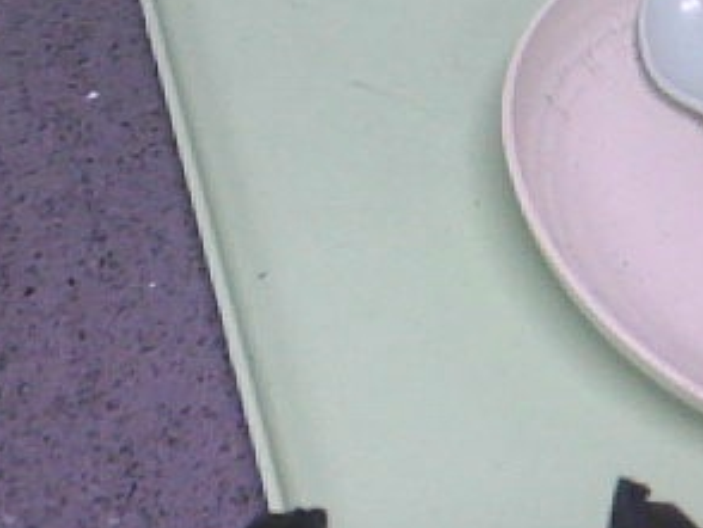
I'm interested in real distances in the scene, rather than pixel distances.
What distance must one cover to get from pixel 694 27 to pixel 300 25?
0.126 metres

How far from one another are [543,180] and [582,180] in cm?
1.7

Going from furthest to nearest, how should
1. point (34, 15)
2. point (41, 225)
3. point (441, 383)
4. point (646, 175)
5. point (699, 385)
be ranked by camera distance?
point (34, 15) > point (646, 175) > point (41, 225) > point (441, 383) > point (699, 385)

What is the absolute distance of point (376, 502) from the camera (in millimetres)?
285

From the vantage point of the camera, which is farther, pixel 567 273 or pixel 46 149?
pixel 46 149

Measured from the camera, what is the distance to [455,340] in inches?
12.36

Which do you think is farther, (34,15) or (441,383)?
(34,15)

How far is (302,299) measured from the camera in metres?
0.318

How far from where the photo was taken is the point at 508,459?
11.59 inches

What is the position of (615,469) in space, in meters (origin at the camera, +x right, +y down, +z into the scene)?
(0.068, 0.053, 0.295)

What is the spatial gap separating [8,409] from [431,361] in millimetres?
105

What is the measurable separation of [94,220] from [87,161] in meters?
0.021

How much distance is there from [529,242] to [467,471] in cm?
7.6

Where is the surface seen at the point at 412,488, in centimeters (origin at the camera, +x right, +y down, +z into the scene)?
(1.5, 5.6, 28.8)

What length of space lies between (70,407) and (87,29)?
0.130 meters

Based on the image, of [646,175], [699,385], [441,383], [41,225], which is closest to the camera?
[699,385]

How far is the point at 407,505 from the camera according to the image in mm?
285

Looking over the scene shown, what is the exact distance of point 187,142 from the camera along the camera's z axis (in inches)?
12.92

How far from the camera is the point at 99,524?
278 millimetres

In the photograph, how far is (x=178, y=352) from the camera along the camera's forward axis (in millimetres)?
307

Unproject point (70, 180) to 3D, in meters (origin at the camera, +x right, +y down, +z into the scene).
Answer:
(-0.077, -0.023, 0.336)

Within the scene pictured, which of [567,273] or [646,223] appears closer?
[567,273]

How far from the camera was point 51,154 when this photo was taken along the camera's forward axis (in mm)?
341
